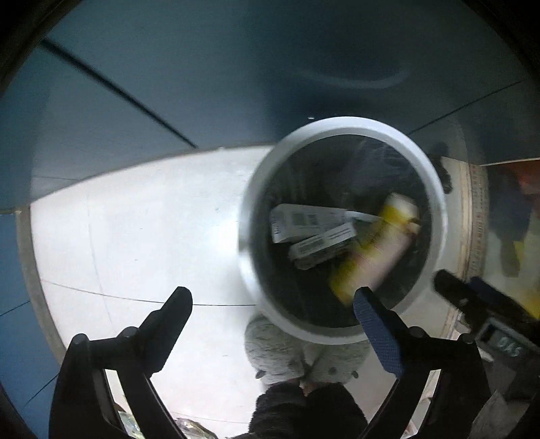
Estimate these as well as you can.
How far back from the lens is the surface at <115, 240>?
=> 39.8 centimetres
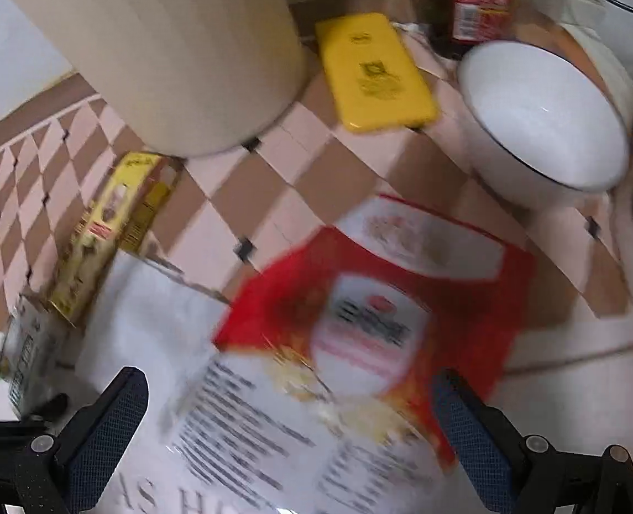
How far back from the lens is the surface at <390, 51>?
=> 25.2 centimetres
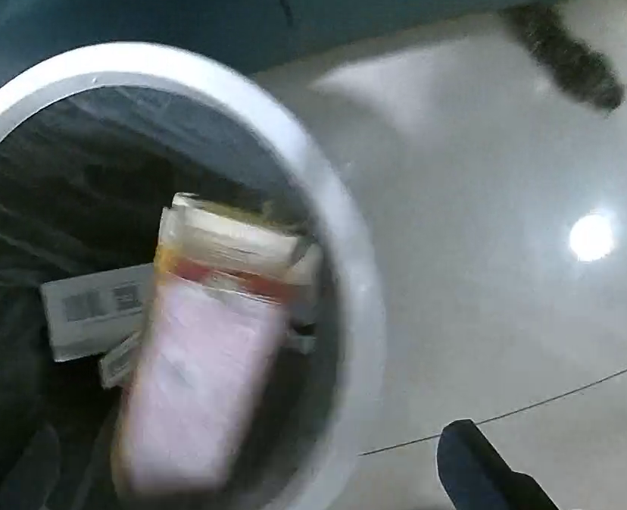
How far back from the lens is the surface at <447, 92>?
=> 41.7 centimetres
